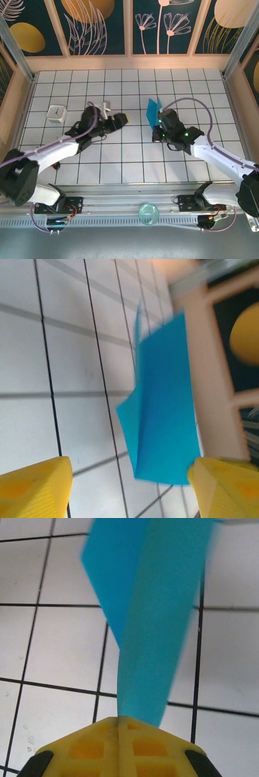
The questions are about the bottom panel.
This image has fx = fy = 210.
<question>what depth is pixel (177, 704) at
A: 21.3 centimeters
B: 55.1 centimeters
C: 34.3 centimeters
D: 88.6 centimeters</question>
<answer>A</answer>
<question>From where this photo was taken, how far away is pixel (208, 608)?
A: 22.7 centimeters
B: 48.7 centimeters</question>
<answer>A</answer>
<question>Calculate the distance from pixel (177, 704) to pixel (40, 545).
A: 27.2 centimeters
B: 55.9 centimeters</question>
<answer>A</answer>
